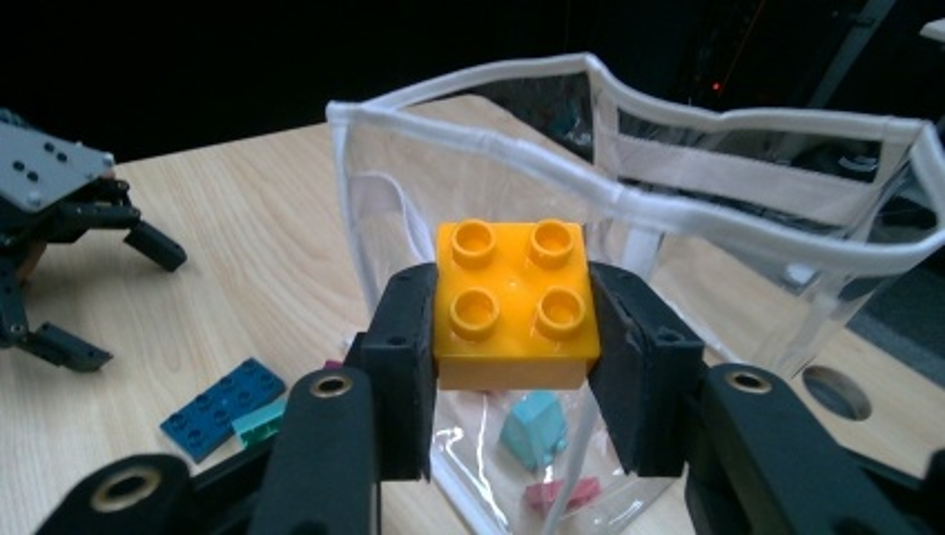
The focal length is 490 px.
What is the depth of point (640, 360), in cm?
7.4
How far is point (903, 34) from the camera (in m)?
1.457
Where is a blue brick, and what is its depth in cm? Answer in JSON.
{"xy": [199, 426], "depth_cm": 27.6}
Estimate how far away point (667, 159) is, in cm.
30.5
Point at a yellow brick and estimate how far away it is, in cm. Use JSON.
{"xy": [515, 342], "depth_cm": 9.3}
